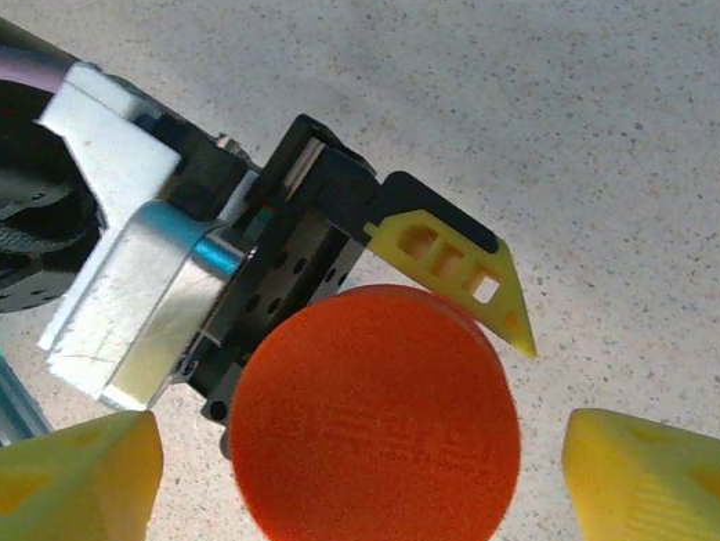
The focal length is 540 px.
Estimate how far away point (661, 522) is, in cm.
6.6
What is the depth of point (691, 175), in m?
0.299
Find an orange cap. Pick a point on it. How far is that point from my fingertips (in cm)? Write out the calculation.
Where the fingertips would meet: at (361, 436), depth: about 9.3 cm
Orange cap: at (373, 436), depth: about 8.6 cm
Forward = object depth - fingertip depth = 8.6 - 9.3 = -0.7 cm
Right of the fingertips: about 0.2 cm
Down from the fingertips: about -0.3 cm
Straight-line distance = sqrt(forward^2 + right^2 + down^2) = sqrt((-0.7)^2 + 0.2^2 + (-0.3)^2) = 0.8 cm
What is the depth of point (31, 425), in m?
0.467
